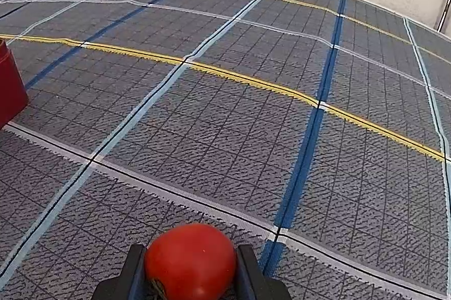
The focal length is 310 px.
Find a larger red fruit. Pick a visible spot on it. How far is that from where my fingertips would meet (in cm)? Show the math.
Where the fingertips would meet: at (193, 262), depth ~ 12.9 cm
Larger red fruit: at (191, 261), depth ~ 9.7 cm
Forward = object depth - fingertip depth = 9.7 - 12.9 = -3.2 cm
Right of the fingertips ~ -0.1 cm
Down from the fingertips ~ -0.9 cm
Distance = sqrt(forward**2 + right**2 + down**2) = sqrt((-3.2)**2 + (-0.1)**2 + (-0.9)**2) = 3.3 cm
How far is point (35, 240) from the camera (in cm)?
13.3
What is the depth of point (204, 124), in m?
0.18
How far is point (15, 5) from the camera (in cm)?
36.6
